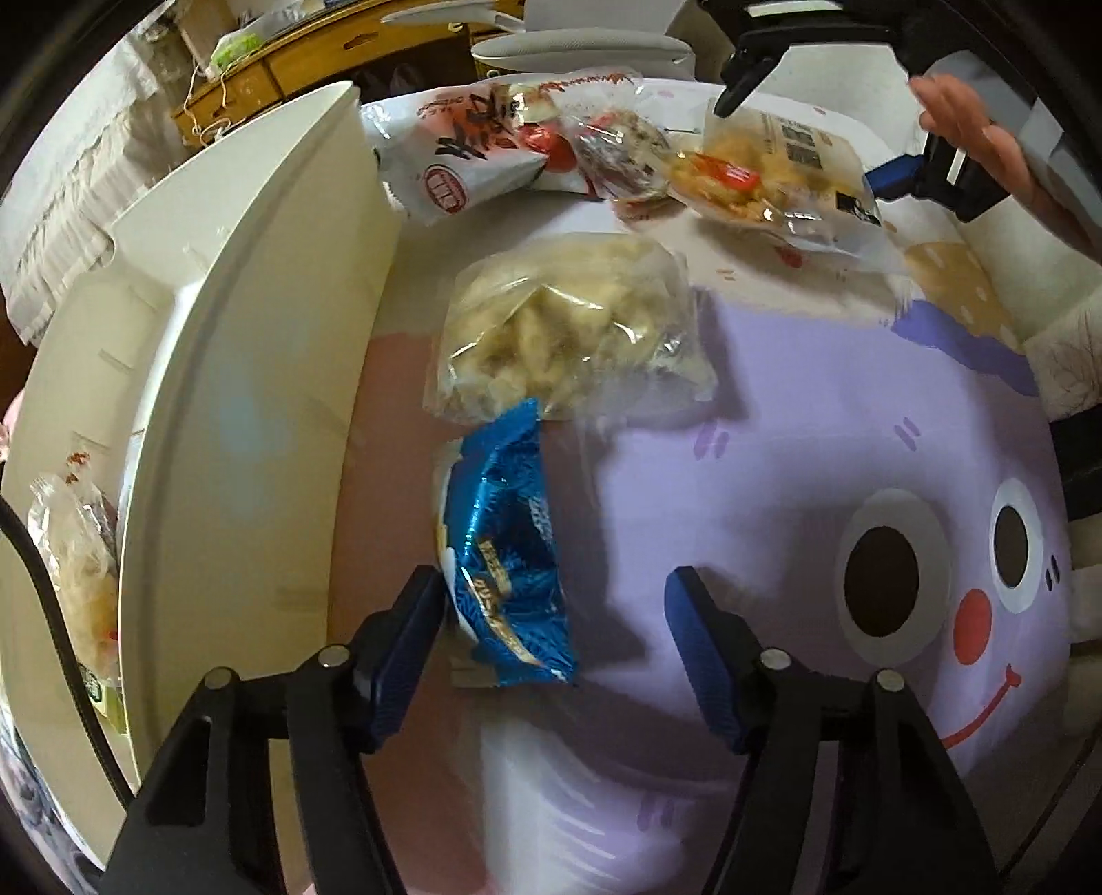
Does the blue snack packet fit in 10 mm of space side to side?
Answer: no
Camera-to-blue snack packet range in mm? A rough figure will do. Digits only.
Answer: 103
